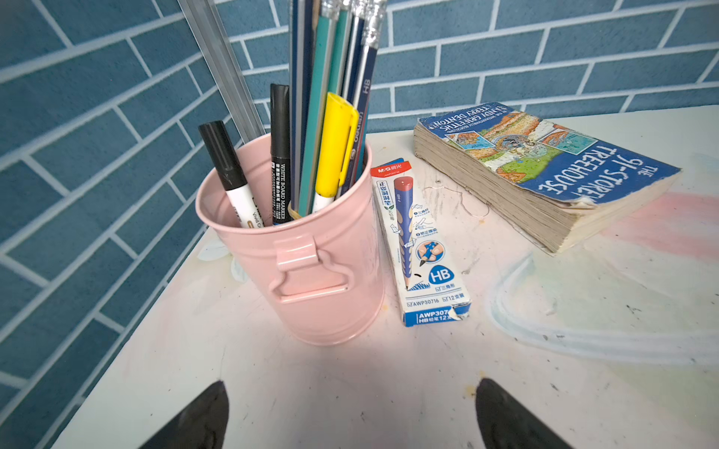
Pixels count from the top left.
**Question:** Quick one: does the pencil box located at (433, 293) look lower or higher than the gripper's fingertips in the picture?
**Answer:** The pencil box located at (433, 293) is higher in the picture.

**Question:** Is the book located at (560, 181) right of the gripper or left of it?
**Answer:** Easy: right.

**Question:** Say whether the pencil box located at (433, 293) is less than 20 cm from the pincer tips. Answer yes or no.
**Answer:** yes

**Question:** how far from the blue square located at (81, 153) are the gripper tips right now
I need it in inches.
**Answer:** My estimate: 12.7 in.

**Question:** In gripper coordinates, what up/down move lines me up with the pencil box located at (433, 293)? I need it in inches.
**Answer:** The up/down move of the end effector in its own frame that lines it up with the pencil box located at (433, 293) is 1.2 in down.

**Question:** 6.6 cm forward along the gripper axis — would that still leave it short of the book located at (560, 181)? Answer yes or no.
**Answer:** yes

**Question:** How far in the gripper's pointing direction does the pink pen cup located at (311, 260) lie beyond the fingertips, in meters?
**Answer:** 0.036 m along the approach axis.

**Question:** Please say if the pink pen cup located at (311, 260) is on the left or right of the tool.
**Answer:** Pretty sure it's left.

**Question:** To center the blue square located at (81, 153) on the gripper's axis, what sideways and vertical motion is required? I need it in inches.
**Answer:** It's 10.1 in left and 1.9 in up in the gripper's frame.

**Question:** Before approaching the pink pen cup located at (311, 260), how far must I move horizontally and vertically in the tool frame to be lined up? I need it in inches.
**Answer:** You'd move 0.7 in left and 1.1 in up.

